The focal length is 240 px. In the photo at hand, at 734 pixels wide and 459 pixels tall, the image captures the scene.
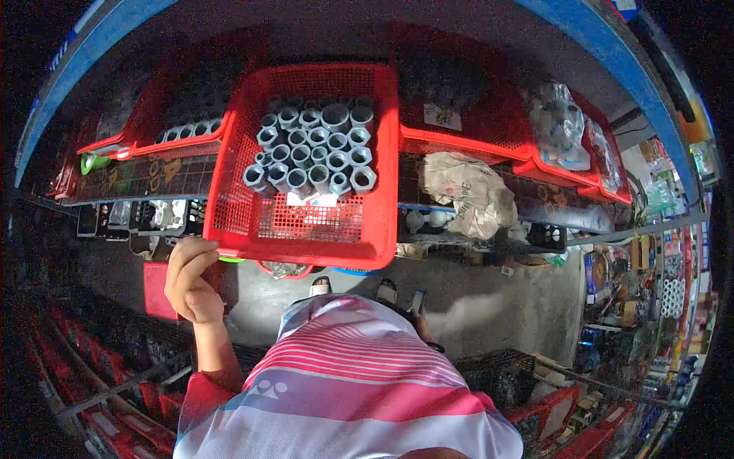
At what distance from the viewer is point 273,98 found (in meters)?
0.355

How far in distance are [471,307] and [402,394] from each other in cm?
131.0

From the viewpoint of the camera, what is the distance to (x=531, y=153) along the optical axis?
0.342 metres

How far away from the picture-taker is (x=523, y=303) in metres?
1.353

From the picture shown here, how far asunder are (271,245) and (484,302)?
1381 mm

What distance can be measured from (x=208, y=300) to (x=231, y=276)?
1152mm

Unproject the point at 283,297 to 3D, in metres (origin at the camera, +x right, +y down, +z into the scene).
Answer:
(-0.467, 0.330, 1.216)

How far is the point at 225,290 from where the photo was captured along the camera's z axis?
1.142 m

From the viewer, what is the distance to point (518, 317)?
1.332 metres

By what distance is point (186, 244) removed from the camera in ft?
0.571

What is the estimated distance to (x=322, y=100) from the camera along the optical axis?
356 millimetres

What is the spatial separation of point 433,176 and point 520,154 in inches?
6.88

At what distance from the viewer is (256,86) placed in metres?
0.351

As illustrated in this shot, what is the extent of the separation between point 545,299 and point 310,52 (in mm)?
2008

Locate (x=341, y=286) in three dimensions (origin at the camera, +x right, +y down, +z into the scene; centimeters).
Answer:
(-14.2, 26.4, 125.9)

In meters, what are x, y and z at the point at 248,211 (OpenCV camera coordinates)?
(-0.213, -0.047, 0.381)

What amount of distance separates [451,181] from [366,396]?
1.160 feet

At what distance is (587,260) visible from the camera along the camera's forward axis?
1.556m
